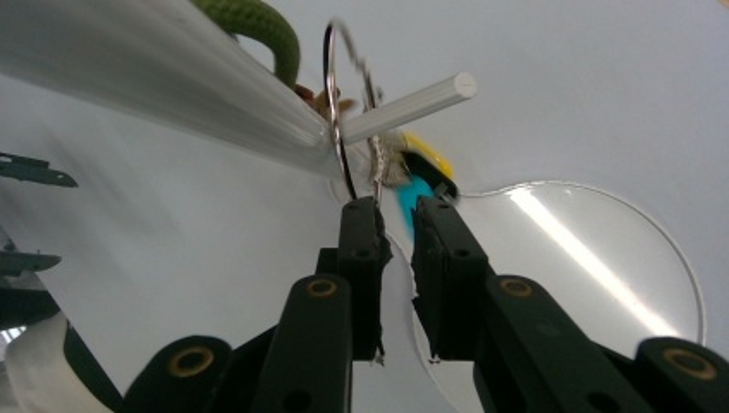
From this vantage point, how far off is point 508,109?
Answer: Maybe 248 mm.
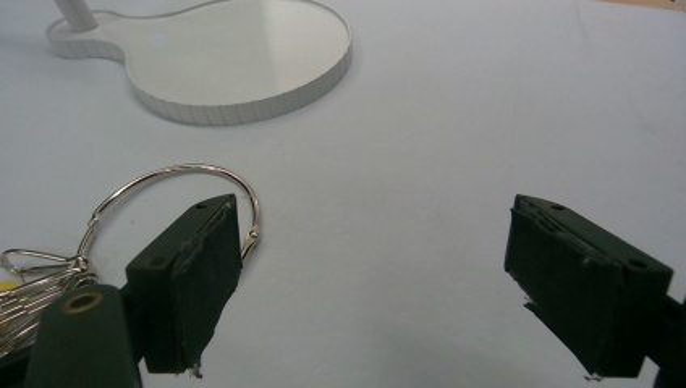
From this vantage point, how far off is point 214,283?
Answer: Maybe 79 mm.
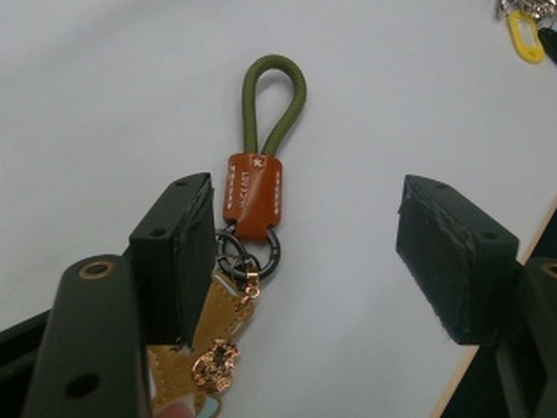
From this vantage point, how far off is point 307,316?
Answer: Maybe 162 mm.
